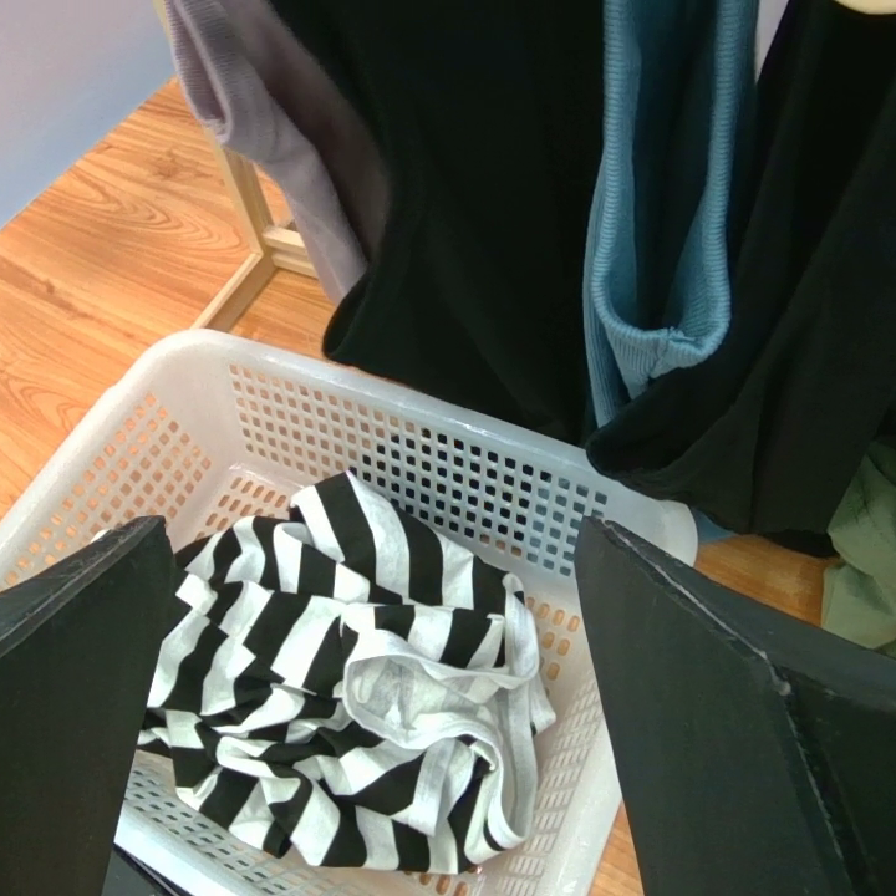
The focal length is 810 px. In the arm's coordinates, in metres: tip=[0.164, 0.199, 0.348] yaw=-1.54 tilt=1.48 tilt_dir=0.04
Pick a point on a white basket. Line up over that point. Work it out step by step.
White basket: at (205, 375)
Where the gripper would land: (472, 821)
Error right in the image ≈ -0.151 m
Error up in the image ≈ 0.262 m
Image right, in the arm's axes = (cos(yaw), sin(yaw)) = (cos(-1.54), sin(-1.54)) = (0.031, -1.000)
Image up, in the arm's axes = (-sin(yaw), cos(yaw)) = (1.000, 0.031)
Move = error right × image right + error up × image up = -0.151 × (0.031, -1.000) + 0.262 × (1.000, 0.031) = (0.257, 0.159) m
Goal = tip + move = (0.164, 0.199) + (0.257, 0.159) = (0.421, 0.358) m
Distance to move = √(0.257² + 0.159²) = 0.302 m
Lined up before the move (within 0.02 m)? 0.302 ≥ 0.02, so no
